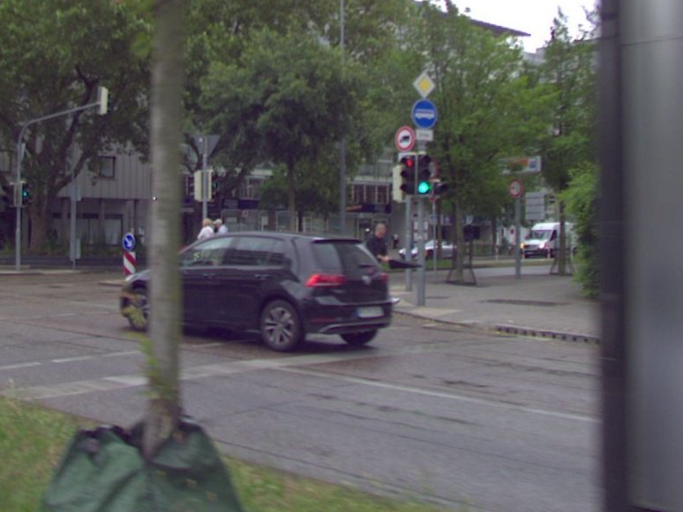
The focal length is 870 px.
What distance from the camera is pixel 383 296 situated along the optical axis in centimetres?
1035

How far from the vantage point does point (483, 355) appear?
11.4m

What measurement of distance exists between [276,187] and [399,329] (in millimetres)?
50332

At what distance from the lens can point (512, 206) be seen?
78.4 meters

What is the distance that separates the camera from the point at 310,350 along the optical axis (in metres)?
10.4

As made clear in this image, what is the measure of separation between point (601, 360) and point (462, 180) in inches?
583

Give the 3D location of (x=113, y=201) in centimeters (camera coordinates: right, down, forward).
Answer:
(-1677, -382, 6263)

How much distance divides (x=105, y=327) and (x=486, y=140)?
15.4m

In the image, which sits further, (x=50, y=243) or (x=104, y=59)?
(x=50, y=243)

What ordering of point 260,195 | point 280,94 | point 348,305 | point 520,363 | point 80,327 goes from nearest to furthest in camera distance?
point 348,305 < point 520,363 < point 80,327 < point 280,94 < point 260,195

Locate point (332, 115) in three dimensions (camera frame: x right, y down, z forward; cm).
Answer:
(-35, -442, 2839)

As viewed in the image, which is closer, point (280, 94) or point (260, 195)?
point (280, 94)

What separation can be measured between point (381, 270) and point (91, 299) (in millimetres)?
9554

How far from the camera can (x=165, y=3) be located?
11.3ft

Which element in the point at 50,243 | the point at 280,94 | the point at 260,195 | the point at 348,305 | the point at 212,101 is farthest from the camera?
the point at 260,195

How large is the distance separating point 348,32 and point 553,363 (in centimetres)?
3445

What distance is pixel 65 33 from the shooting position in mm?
28352

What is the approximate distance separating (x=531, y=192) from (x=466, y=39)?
54.5m

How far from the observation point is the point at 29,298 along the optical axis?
58.8 feet

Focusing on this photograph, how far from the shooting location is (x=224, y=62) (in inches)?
1368

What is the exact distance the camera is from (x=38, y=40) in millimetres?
31696

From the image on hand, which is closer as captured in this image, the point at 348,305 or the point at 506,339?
the point at 348,305

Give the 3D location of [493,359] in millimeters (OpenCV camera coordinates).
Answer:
(1788, 1202, 11173)
